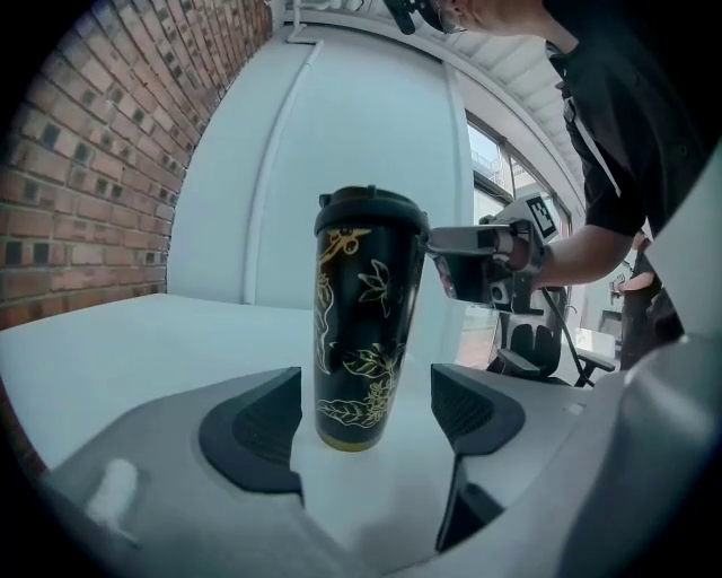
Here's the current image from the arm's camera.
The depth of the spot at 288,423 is 65 millimeters.
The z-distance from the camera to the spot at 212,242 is 507 millimeters.
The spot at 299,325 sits 459 millimeters from the camera.
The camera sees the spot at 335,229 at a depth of 95 millimeters.
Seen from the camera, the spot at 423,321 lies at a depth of 747 millimeters.
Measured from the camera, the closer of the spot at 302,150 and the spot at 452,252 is the spot at 452,252.
